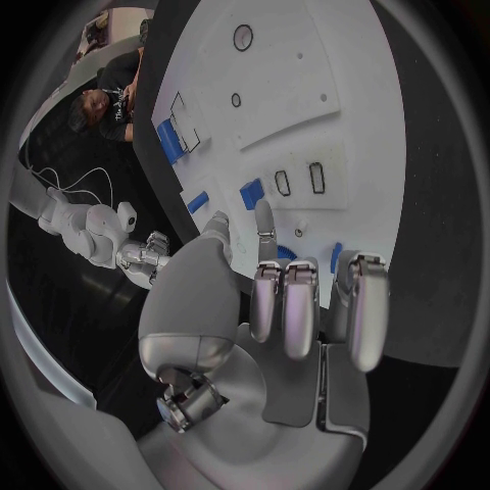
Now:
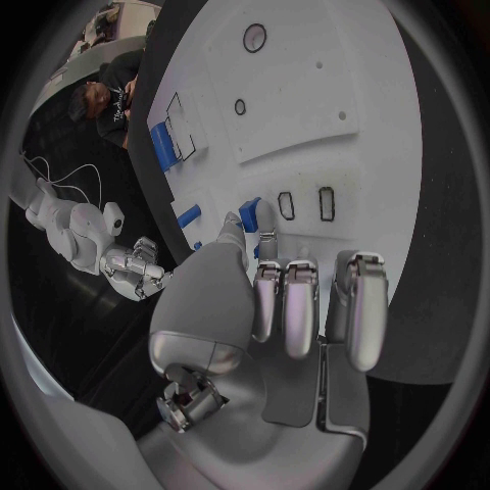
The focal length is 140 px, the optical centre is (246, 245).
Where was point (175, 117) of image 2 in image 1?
[178, 114]
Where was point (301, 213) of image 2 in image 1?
[296, 189]
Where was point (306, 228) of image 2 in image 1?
[301, 201]
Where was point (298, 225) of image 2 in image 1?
[294, 199]
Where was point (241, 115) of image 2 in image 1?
[237, 107]
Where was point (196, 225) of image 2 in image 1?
[204, 210]
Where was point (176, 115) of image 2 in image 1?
[179, 112]
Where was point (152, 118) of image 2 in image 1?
[157, 117]
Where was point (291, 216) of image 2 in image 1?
[287, 192]
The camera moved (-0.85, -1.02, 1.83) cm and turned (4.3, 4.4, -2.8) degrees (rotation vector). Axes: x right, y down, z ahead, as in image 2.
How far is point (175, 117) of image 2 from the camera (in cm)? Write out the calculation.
In image 1: (178, 114)
Lens distortion: too large to triangulate
Estimated depth ≈ 16.0 cm
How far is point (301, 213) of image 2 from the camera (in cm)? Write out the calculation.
In image 1: (296, 189)
Lens distortion: too large to triangulate
Estimated depth ≈ 12.2 cm
